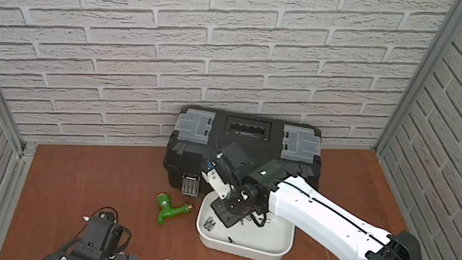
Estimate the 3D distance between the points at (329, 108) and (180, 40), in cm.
50.7
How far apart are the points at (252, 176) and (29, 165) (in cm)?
81.0
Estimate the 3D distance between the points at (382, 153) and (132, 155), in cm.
81.6
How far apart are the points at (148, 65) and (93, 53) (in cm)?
15.0
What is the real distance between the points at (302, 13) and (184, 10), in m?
0.29
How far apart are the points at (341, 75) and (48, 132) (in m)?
0.90
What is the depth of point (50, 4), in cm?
91.0
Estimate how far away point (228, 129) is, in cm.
102.3
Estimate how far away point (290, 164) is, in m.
0.95
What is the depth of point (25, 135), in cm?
123.8
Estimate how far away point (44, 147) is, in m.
1.23
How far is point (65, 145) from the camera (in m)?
1.25
